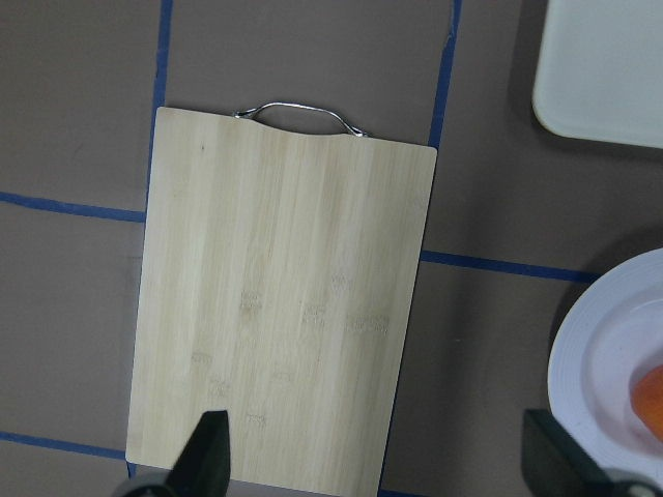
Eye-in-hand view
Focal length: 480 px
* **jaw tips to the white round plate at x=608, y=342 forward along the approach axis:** 25.7 cm.
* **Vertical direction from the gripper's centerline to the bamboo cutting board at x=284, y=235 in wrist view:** Up.
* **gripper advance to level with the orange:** 25.0 cm.
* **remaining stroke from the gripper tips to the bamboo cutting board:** 26.2 cm.
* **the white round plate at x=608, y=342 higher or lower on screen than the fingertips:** Higher.
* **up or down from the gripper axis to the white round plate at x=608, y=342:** Down.
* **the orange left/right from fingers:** Right by 26.3 cm.
